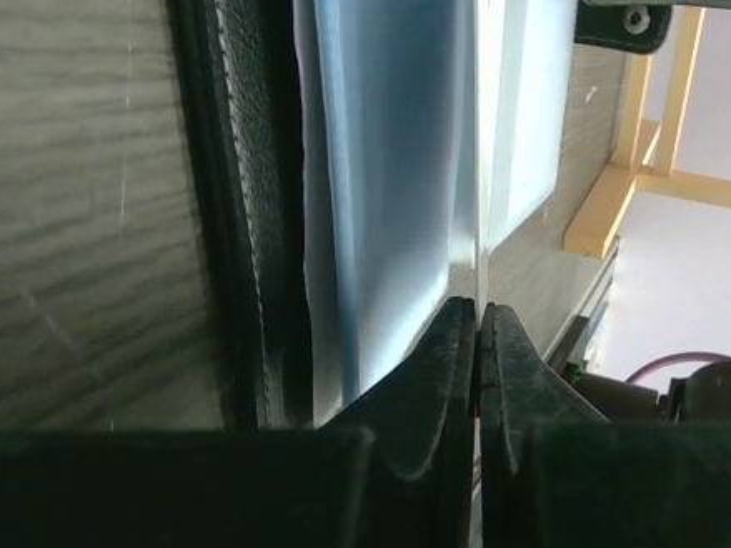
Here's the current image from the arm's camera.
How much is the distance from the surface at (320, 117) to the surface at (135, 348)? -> 1.6 in.
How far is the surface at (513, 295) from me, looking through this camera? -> 12.1 in.
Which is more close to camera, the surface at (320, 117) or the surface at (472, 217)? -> The surface at (320, 117).
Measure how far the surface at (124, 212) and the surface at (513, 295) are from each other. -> 9.2 in.
